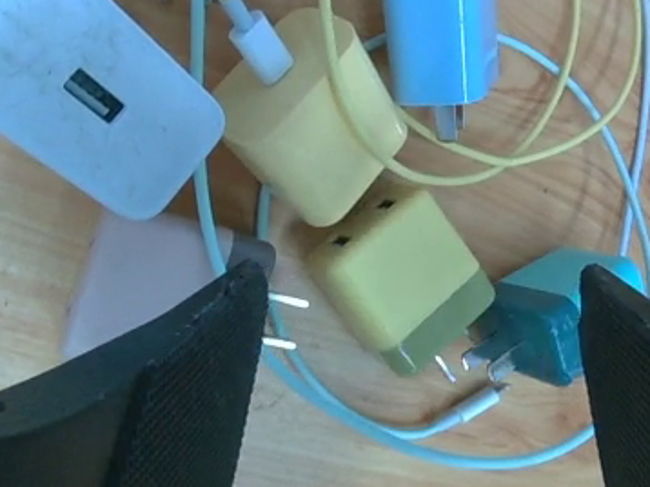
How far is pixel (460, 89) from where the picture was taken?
around 18.7 cm

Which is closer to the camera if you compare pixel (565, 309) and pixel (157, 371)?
pixel (157, 371)

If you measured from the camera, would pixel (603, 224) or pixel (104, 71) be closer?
pixel (104, 71)

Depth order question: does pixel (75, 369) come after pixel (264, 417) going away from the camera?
nope

